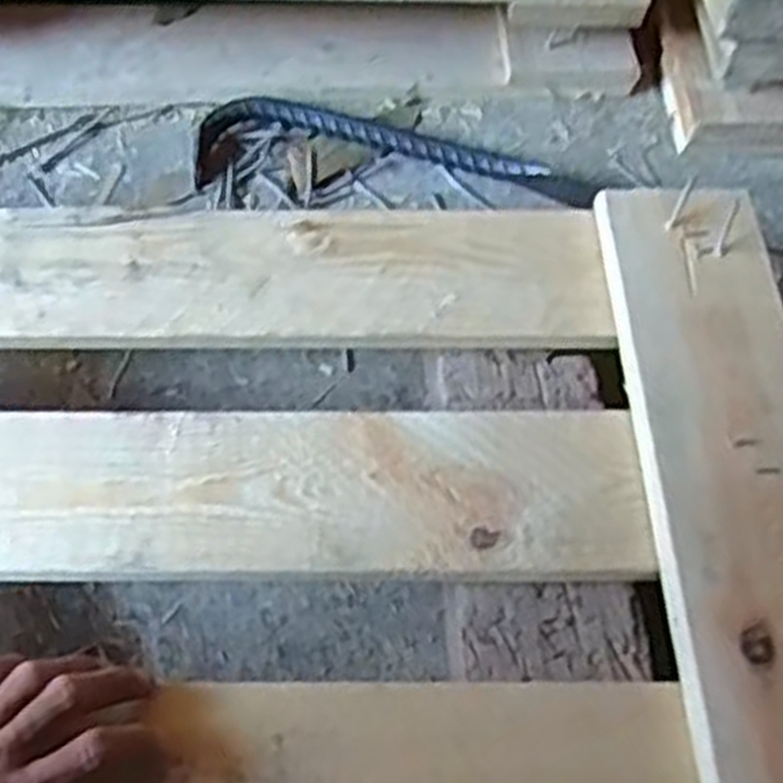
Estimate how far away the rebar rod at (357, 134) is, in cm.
81.4
